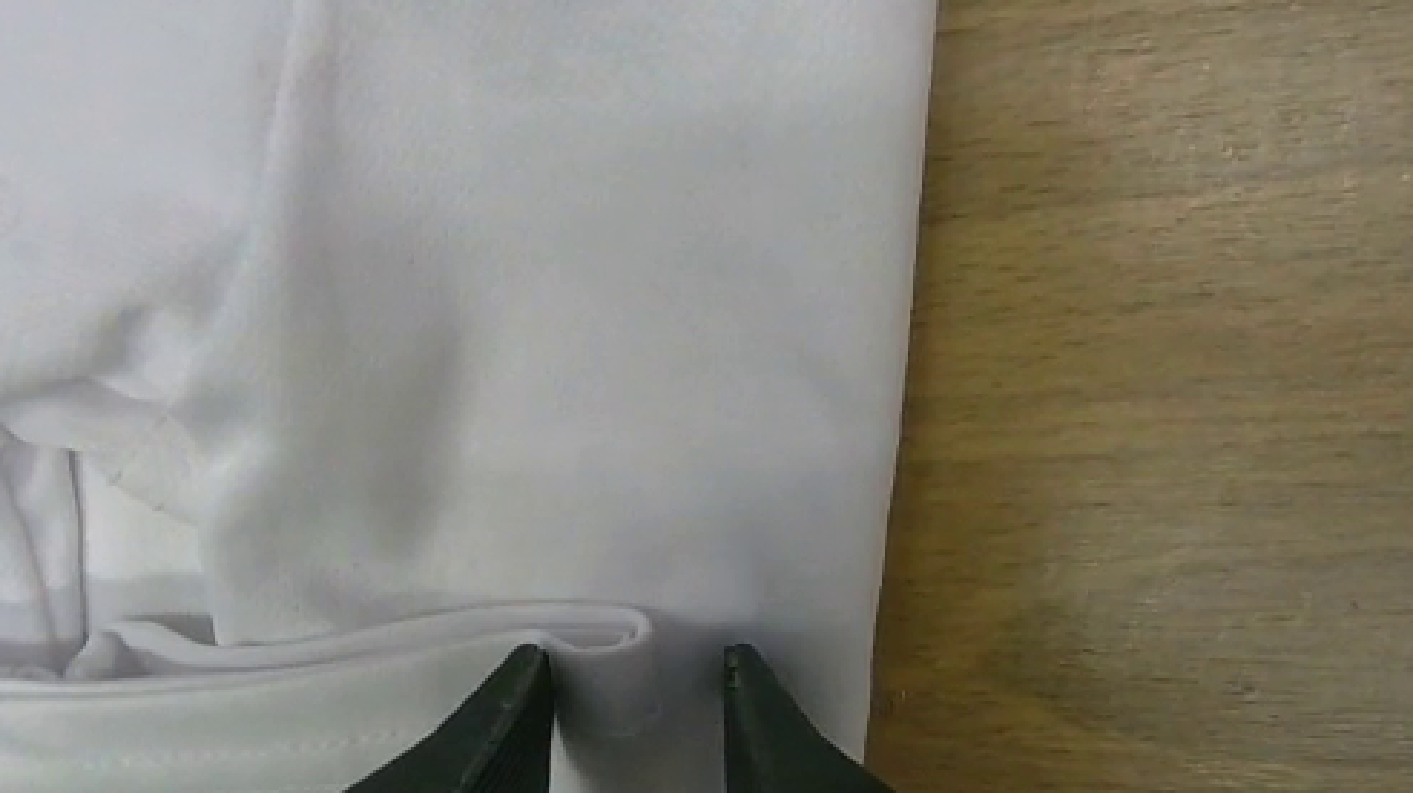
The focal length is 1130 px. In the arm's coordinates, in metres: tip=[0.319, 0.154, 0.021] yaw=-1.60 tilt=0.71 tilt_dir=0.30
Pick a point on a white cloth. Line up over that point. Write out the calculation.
White cloth: at (423, 199)
Where the gripper would land: (631, 672)
Error right in the image ≈ -0.025 m
Error up in the image ≈ 0.061 m
Image right, in the arm's axes = (cos(yaw), sin(yaw)) = (cos(-1.60), sin(-1.60)) = (-0.029, -1.000)
Image up, in the arm's axes = (-sin(yaw), cos(yaw)) = (1.000, -0.029)
Move = error right * image right + error up * image up = -0.025 * (-0.029, -1.000) + 0.061 * (1.000, -0.029) = (0.062, 0.023) m
Goal = tip + move = (0.319, 0.154) + (0.062, 0.023) = (0.381, 0.177) m
Distance to move = sqrt(0.062^2 + 0.023^2) = 0.066 m
Lined up already (within 0.02 m)? 0.066 >= 0.02, so no
